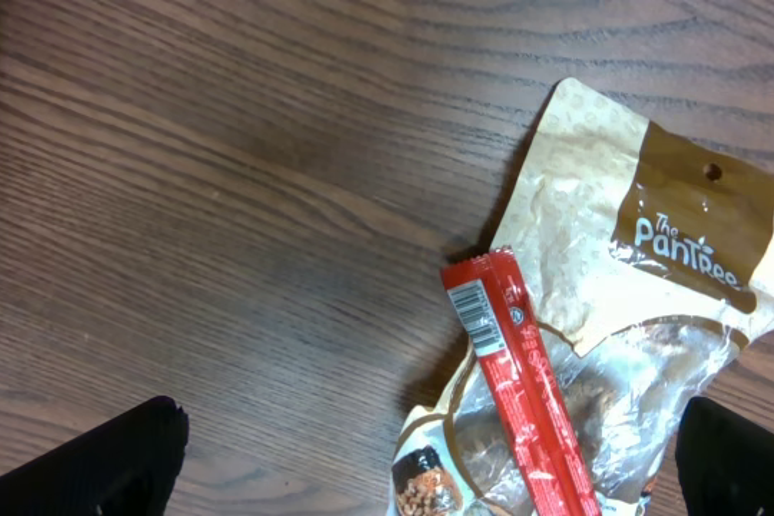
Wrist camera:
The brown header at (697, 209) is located six inches from the end effector's fingertips.
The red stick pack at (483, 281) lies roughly four inches from the fingertips.
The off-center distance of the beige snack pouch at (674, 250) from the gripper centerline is four inches to the right.
